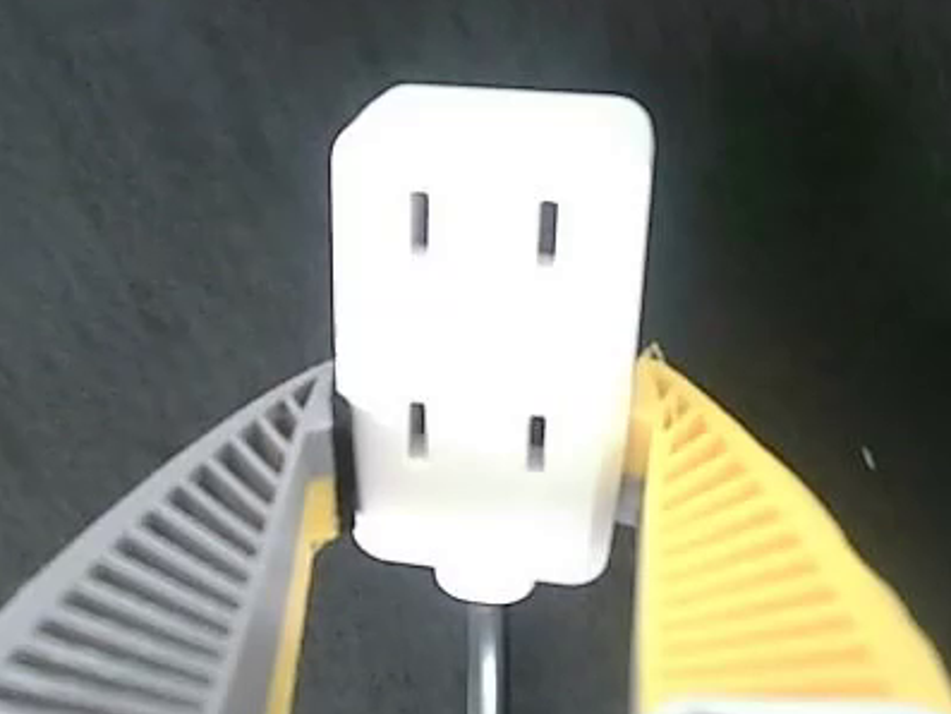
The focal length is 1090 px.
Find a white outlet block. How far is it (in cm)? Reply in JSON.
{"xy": [489, 348], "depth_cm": 11.1}
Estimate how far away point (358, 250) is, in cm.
11.2
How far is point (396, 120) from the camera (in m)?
0.110
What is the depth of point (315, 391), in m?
0.121
